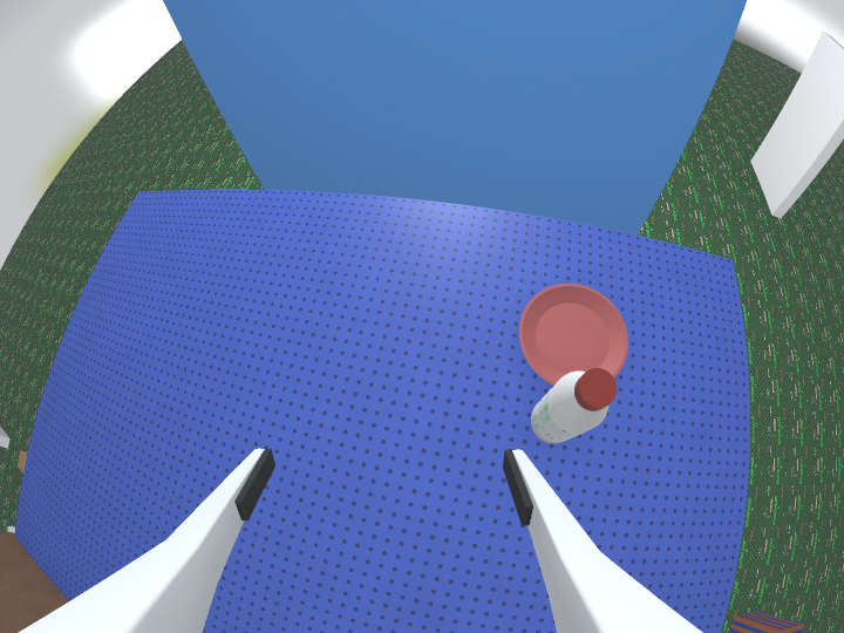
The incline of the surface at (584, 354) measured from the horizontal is 0°.
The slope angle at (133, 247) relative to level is 0°.
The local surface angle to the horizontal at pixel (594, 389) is 0°.
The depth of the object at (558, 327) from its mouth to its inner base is 0.01 m.
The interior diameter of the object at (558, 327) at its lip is 0.12 m.
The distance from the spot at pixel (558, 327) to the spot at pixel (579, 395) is 0.18 m.
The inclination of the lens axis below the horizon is 65°.
